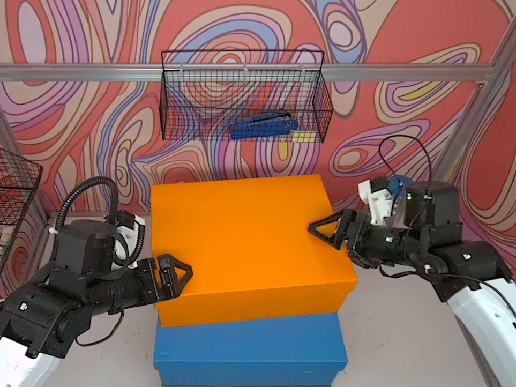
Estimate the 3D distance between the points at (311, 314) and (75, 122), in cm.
76.8
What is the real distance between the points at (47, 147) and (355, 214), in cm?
85.2
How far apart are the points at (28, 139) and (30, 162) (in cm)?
24.0
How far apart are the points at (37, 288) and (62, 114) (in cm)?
70.5
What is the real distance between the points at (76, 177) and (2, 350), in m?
0.835
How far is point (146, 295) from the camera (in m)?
0.570
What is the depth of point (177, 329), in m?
0.710
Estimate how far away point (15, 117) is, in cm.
100.8
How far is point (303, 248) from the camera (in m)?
0.686
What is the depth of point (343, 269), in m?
0.652
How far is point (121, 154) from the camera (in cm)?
110.7
